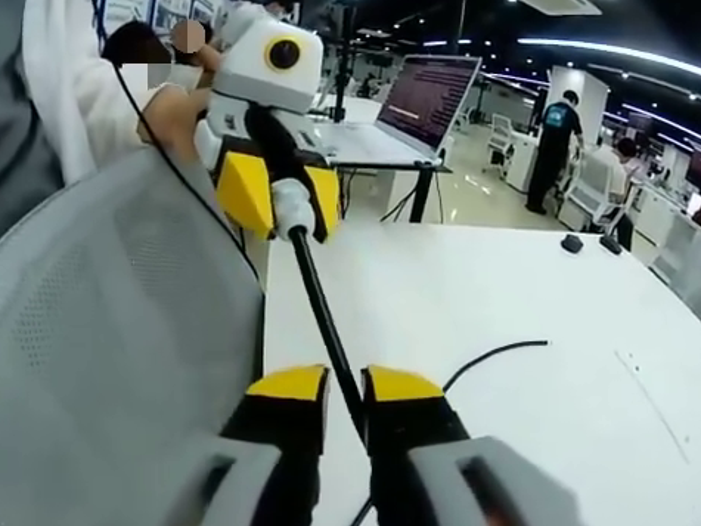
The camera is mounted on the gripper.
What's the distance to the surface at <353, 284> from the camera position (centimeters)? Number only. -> 49
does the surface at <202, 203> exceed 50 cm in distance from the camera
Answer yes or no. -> no
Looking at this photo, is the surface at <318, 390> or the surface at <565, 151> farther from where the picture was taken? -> surface at <565, 151>
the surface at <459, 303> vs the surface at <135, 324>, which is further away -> surface at <459, 303>
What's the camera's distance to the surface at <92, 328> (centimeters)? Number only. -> 15
